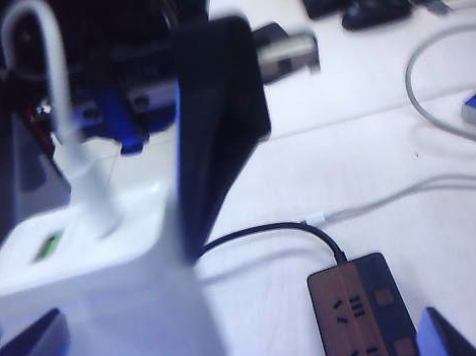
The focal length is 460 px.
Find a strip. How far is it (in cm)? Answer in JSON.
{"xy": [366, 316], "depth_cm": 36.2}
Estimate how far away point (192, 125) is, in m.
0.154
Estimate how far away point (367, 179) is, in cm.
51.3
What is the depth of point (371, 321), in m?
0.358
